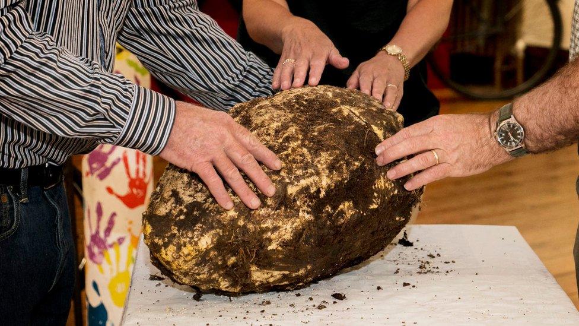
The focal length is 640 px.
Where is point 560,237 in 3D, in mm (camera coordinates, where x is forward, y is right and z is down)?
(3285, 1400, 382)

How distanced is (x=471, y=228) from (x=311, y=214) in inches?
28.5

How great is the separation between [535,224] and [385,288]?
2.25 metres

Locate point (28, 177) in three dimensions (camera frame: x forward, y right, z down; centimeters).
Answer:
(139, -57, 3)

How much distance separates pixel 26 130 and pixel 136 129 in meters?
0.26

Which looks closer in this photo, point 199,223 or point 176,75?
point 199,223

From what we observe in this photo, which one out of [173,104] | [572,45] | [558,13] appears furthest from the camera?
[558,13]

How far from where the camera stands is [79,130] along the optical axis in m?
1.22

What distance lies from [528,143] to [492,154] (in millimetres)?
82

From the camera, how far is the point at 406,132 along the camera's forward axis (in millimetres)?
1487

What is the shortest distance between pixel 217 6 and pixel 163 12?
3.31 metres

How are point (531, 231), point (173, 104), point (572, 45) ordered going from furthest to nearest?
point (531, 231) > point (572, 45) > point (173, 104)

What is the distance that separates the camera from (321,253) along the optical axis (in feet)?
4.62

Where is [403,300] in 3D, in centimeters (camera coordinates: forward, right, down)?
(144, 26, 31)

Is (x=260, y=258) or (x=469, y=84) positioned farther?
(x=469, y=84)

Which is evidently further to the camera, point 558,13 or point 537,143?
point 558,13

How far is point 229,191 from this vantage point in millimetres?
1373

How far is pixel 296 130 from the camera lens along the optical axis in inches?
57.1

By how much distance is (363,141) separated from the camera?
1.47 m

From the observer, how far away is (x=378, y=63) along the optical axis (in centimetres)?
176

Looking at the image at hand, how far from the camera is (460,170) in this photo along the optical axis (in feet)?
4.97

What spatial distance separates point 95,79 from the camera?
3.96ft

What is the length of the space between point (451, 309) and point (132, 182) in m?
1.30
